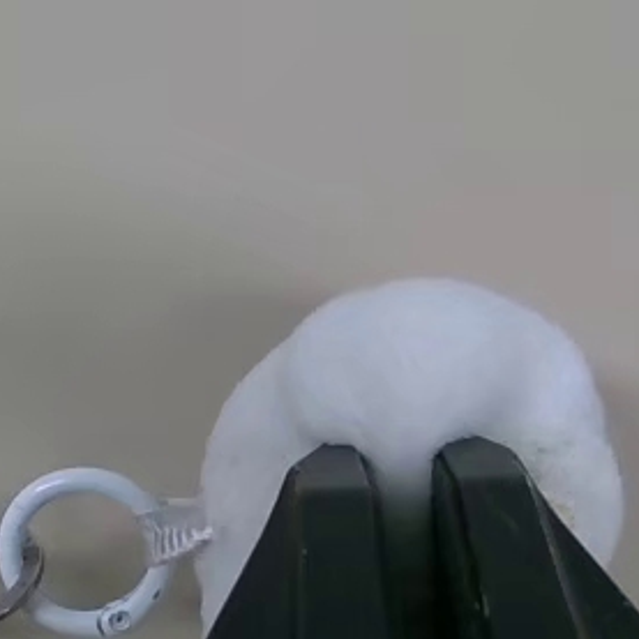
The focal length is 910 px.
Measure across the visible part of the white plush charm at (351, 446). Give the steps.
Real span ≈ 4.8 cm
Opposite edges: (201, 469), (603, 408)
Span in pixels = sqrt((603 - 201)^2 + (469 - 408)^2) = 407 px
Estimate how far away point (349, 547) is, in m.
0.072
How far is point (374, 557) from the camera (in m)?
0.071
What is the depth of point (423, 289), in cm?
10.2
